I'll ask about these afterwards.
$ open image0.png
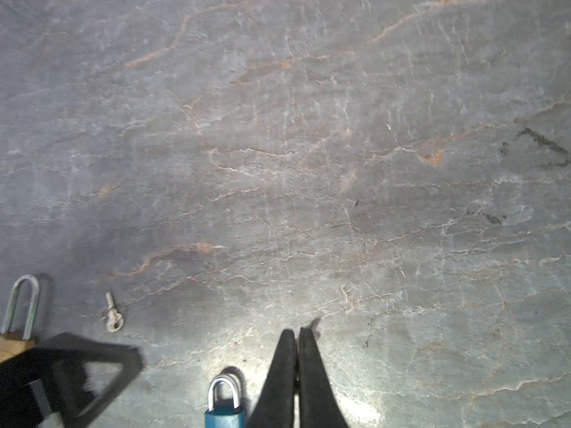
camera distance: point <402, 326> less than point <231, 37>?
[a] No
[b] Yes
b
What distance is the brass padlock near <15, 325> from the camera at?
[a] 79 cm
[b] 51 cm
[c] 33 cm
c
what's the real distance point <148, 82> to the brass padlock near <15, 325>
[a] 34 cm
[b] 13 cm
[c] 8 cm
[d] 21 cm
a
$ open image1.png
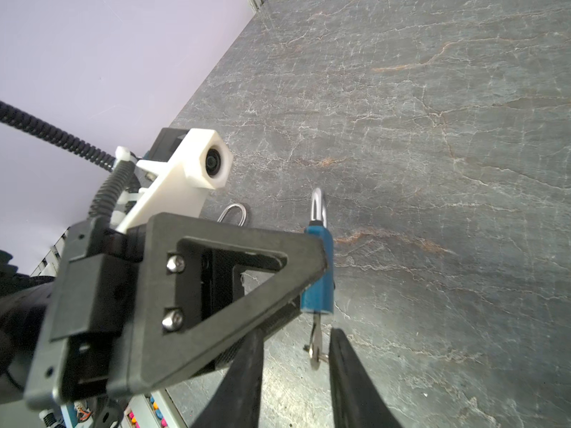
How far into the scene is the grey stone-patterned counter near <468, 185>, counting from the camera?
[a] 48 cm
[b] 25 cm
b
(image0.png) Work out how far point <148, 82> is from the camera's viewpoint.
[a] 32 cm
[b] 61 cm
a
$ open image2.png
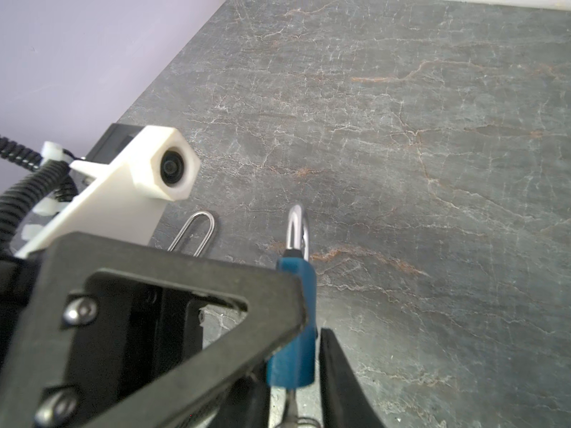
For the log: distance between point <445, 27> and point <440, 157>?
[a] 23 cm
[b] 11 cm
a
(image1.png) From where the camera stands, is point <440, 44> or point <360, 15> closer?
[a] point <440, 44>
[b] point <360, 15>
a
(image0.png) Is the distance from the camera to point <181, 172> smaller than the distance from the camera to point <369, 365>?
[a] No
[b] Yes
a
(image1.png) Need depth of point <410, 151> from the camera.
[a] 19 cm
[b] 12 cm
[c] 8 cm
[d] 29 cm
d
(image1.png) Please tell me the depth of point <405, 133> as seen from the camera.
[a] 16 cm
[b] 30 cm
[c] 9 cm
b
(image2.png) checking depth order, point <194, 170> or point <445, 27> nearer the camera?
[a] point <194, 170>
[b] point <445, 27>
a
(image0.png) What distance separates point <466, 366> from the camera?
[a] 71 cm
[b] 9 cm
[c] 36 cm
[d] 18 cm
d
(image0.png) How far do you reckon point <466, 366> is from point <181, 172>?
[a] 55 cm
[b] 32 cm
b
